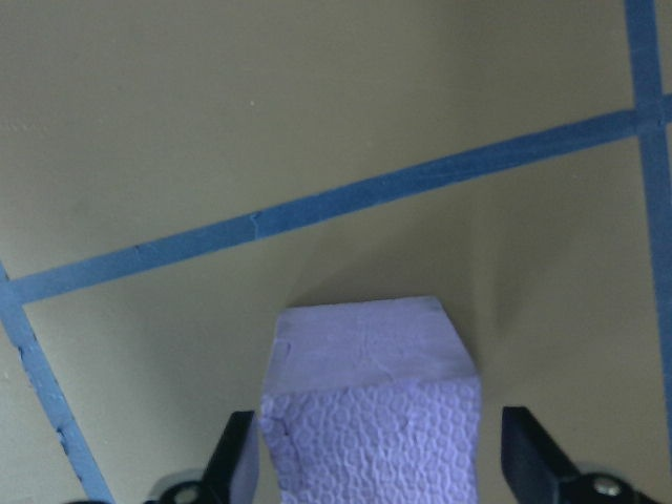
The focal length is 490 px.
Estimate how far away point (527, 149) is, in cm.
16.9
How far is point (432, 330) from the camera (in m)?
0.152
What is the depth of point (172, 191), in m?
0.171
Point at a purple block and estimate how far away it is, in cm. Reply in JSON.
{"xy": [373, 442], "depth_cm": 12.6}
